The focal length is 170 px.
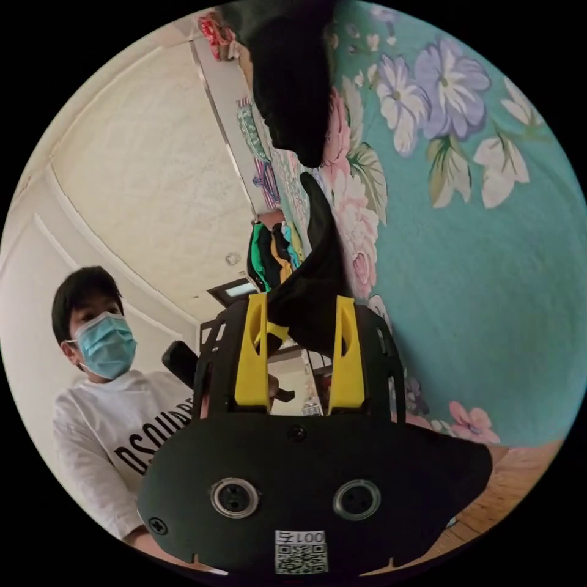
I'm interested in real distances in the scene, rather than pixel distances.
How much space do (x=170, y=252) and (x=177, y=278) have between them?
665 mm

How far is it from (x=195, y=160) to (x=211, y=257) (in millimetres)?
1575

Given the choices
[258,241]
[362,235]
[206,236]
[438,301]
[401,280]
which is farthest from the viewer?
[206,236]

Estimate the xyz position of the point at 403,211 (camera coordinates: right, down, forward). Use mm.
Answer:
(73, -59, 94)

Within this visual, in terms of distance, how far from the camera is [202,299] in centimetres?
349.4

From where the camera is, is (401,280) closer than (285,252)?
Yes

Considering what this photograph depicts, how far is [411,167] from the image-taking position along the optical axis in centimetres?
7.0

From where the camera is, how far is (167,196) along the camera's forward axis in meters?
1.590

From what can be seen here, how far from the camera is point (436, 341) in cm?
8.3

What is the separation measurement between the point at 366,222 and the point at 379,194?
0.039 meters

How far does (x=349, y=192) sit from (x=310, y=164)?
116 mm

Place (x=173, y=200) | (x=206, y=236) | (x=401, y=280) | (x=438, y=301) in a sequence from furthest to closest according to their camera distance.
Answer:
(x=206, y=236) > (x=173, y=200) > (x=401, y=280) > (x=438, y=301)

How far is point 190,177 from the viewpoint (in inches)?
59.33

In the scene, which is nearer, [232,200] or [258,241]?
[258,241]

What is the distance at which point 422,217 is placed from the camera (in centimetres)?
7.8

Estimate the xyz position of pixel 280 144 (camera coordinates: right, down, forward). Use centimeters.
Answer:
(-2.8, -28.7, 24.3)

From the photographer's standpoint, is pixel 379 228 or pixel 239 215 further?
pixel 239 215

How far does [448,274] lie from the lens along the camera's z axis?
0.225 ft

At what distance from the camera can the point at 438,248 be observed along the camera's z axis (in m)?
0.072

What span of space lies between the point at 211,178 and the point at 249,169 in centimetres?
46.9

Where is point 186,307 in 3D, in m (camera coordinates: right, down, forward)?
(-2.598, 0.203, 3.606)

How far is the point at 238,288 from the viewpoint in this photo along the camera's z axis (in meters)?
3.513

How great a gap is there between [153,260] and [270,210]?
7.199 feet
